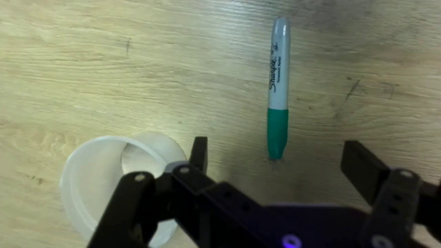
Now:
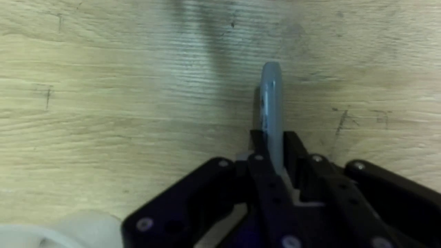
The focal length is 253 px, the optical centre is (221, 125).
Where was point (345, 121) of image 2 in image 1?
[355, 89]
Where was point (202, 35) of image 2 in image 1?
[247, 4]
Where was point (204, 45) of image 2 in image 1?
[247, 13]
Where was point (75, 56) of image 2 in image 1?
[146, 15]
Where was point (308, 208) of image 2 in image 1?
on the gripper
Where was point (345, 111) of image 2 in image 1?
[357, 80]
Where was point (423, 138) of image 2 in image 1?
[421, 110]
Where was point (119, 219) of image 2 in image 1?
[174, 141]
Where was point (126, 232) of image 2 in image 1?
on the gripper
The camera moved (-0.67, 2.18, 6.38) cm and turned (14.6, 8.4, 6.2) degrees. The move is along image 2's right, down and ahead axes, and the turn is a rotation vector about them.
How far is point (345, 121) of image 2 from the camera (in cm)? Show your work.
Match in image 1: (355, 89)
Lens distortion: small
Without the rotation = (355, 89) rotated by (-14.6, -8.4, -6.2) degrees = (309, 143)
Shift in x = 309 − 345 = -36 px
Pixels from centre = 309 − 221 = 88 px
Depth = (focal length × move right − pixels from centre × move ahead) / shift = (253 × (-0.67) − 88 × 6.38) / (-36) = (-169.51 − 561.44) / (-36) = -730.95 / (-36) = 20.3 cm
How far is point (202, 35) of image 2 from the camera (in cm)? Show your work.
Match in image 1: (247, 4)
Lens distortion: small
Without the rotation = (247, 4) rotated by (-14.6, -8.4, -6.2) degrees = (200, 76)
Shift in y = 76 − 35 = 41 px
Pixels from centre = 76 − 125 = -49 px
Depth = (focal length × move down − pixels from centre × move ahead) / shift = (253 × 2.18 − (-49) × 6.38) / 41 = (551.54 − (-312.62)) / 41 = 864.16 / 41 = 21.1 cm
